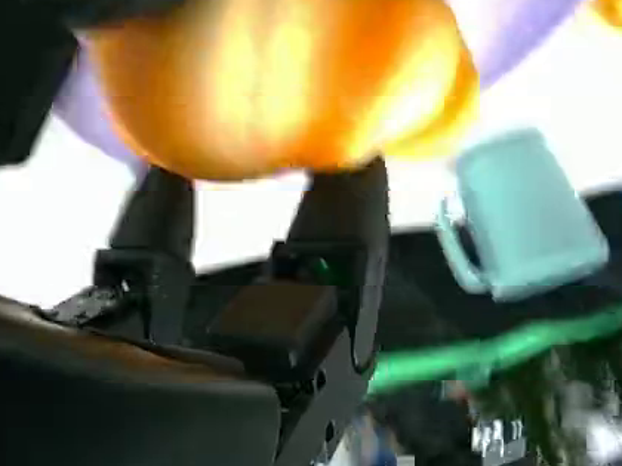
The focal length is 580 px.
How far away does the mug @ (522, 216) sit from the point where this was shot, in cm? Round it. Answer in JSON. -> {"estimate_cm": 38}
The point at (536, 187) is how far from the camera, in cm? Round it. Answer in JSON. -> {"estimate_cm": 39}
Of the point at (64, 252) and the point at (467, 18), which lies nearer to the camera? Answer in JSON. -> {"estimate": "point at (467, 18)"}
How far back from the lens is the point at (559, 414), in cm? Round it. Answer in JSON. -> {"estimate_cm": 380}
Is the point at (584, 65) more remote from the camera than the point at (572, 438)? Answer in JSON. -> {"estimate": false}
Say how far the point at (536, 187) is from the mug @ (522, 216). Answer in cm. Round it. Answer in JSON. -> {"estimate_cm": 2}
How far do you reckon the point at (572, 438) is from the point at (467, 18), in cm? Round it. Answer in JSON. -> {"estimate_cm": 410}
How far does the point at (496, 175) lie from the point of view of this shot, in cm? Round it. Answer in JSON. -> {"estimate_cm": 39}
